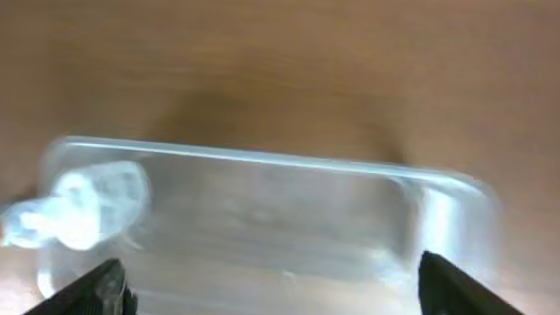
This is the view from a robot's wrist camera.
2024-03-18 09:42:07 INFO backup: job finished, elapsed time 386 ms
Q1. What depth does the camera see pixel x=318, y=285 at?
A1. 36.0 cm

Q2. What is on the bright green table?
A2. The table is brown, not green; a clear container is on it.

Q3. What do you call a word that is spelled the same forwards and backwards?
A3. It is called a palindrome.

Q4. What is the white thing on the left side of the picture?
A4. It is a blurry, rounded white and clear object that looks like a small bottle.

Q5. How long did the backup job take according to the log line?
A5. The backup job took 386 ms.

Q6. Camera-to-pixel x=26, y=196 range?
A6. 36.8 cm

Q7. How far back from the lens is the point at pixel x=95, y=199?
A7. 26.5 cm

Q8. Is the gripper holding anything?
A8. No, the gripper doesn't appear to be holding anything.

Q9. What's the distance between pixel x=6, y=29 and the point at pixel x=95, y=199?
A9. 24.2 cm

